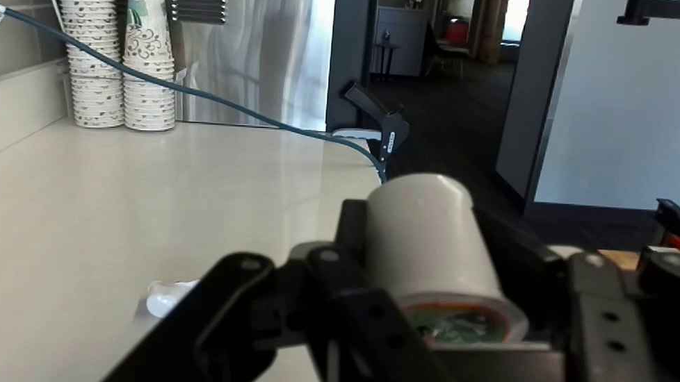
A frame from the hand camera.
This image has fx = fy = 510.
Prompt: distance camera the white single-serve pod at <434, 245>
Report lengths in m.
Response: 0.14

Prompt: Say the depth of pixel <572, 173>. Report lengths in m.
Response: 2.64

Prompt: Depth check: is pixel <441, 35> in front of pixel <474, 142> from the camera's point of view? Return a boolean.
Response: False

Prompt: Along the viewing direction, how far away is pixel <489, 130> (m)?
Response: 4.23

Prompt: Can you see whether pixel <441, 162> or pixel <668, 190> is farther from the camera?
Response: pixel <441, 162>

